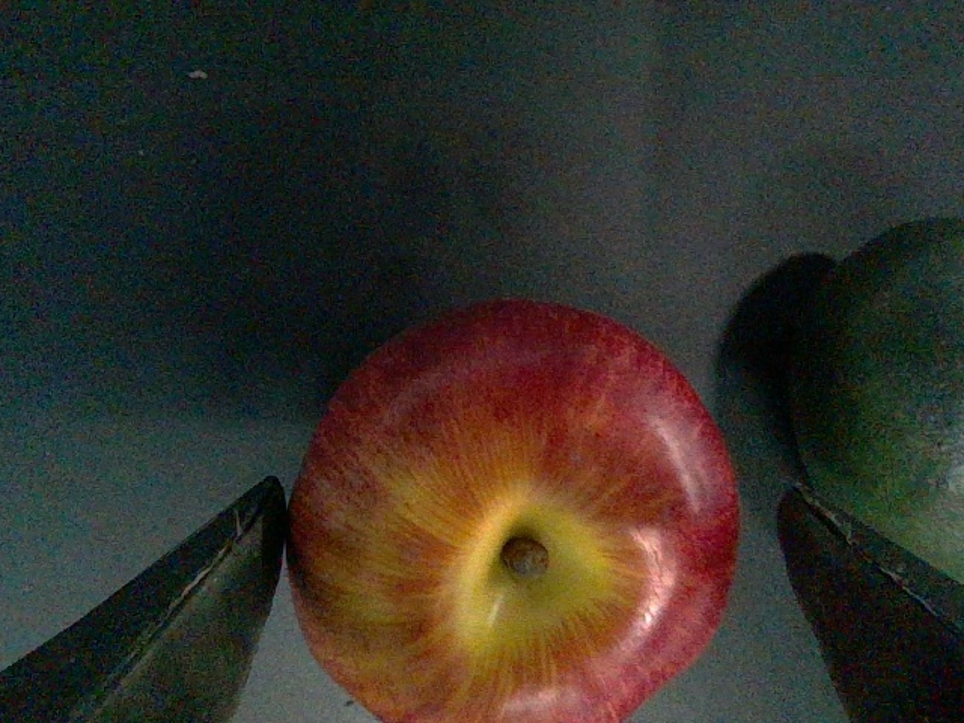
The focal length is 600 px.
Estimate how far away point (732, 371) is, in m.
0.162
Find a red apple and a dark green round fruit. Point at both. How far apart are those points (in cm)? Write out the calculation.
Red apple: pixel (512, 514), depth ≈ 8.8 cm
Dark green round fruit: pixel (881, 378), depth ≈ 12.2 cm
Difference across the image ≈ 8.0 cm
Depth difference = 12.2 - 8.8 = 3.4 cm
Total distance = √(difference across the image² + depth difference²) = √(8.0² + 3.4²) = 8.7 cm
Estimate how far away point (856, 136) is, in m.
0.167
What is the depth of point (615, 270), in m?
0.158
